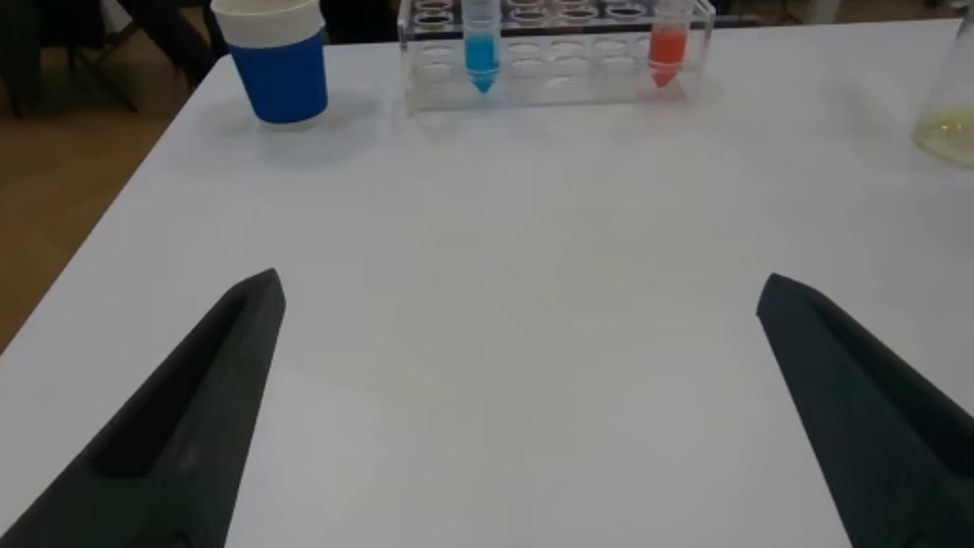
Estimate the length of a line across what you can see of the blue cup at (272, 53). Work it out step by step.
True size ≈ 6.4 cm
Endpoints: (234, 59), (324, 47)
Size in pixels = √((324 − 234)² + (59 − 47)²) = 91 px
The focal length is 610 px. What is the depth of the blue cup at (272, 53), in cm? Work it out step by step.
Depth = focal length × true size / size in pixels = 610 × 6.4 / 91 = 42.9 cm
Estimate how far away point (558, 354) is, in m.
0.30
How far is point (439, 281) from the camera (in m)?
0.34
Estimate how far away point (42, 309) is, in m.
0.33
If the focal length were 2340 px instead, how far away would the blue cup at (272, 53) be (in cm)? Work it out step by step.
Depth = focal length × true size / size in pixels = 2340 × 6.4 / 91 = 164.6 cm
